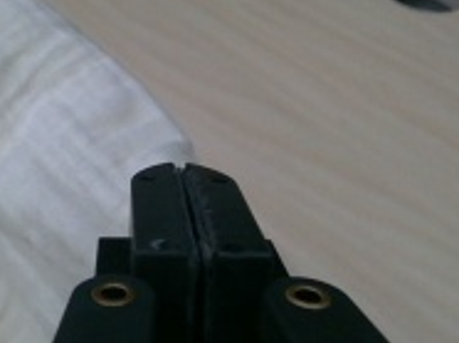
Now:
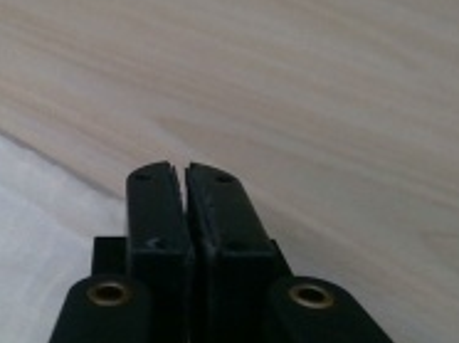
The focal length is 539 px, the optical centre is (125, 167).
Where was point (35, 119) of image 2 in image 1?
out of view
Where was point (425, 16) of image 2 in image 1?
out of view
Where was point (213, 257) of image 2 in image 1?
on the gripper
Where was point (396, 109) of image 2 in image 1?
out of view
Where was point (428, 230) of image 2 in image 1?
out of view
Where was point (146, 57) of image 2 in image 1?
out of view
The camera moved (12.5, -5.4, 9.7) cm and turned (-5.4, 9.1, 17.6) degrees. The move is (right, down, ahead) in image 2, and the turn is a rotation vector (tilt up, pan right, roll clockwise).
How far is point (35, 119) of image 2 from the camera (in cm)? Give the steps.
Same point in image 1: out of view, so can't triangulate
Depth by eye ≈ 15.7 cm
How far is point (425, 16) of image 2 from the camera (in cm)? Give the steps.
Same point in image 1: out of view, so can't triangulate
Depth by eye ≈ 16.5 cm
